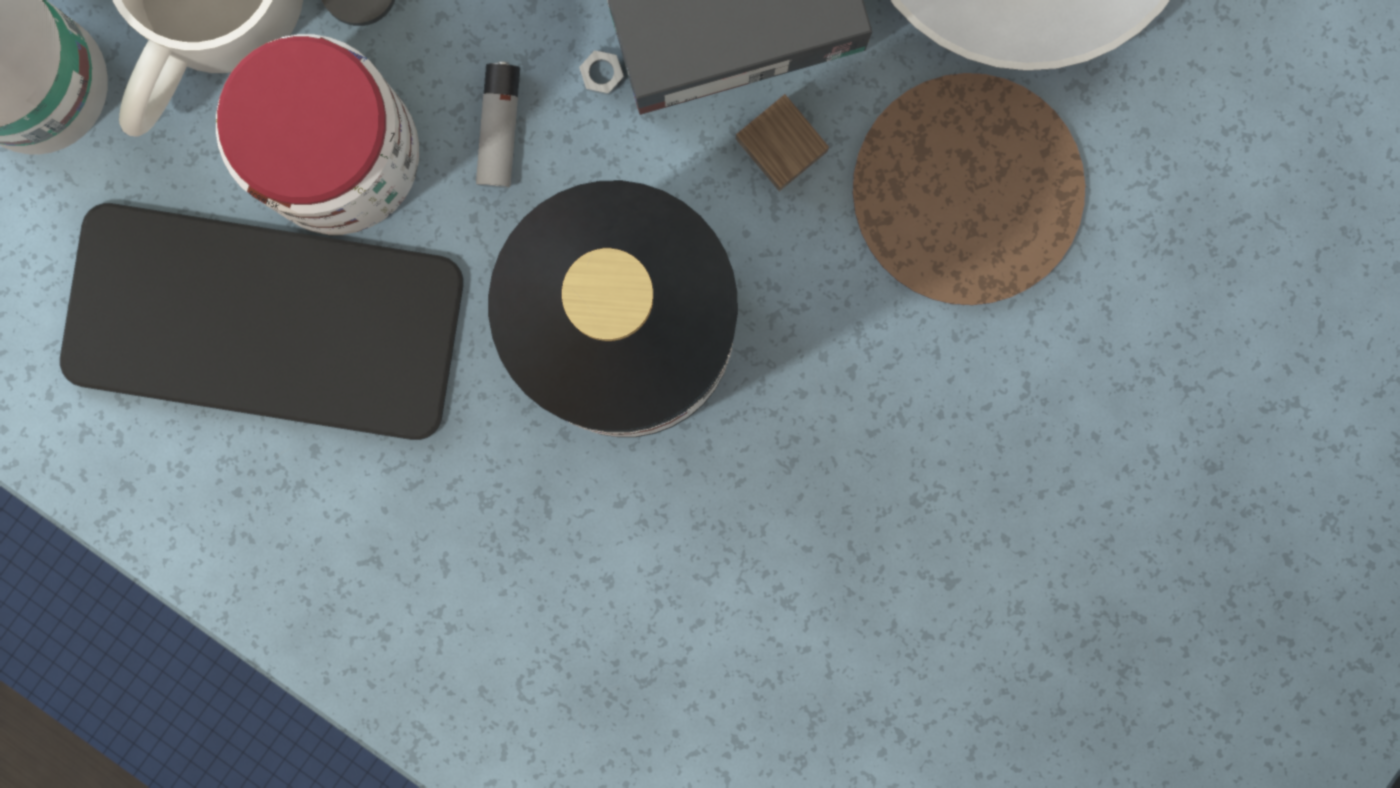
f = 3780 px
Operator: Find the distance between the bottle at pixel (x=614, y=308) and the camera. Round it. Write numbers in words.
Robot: one hundred twenty-five centimetres
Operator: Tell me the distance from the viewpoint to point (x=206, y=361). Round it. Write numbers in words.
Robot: one hundred fifty-five centimetres
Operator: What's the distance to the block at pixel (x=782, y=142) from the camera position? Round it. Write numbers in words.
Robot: one hundred fifty-four centimetres
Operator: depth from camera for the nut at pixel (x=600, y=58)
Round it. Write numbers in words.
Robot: one hundred fifty-six centimetres
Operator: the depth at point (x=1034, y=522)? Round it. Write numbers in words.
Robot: one hundred fifty-six centimetres
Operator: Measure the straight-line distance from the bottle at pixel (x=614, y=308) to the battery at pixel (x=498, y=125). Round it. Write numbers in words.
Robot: thirty-one centimetres
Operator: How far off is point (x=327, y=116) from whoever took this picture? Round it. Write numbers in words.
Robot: one hundred forty-two centimetres
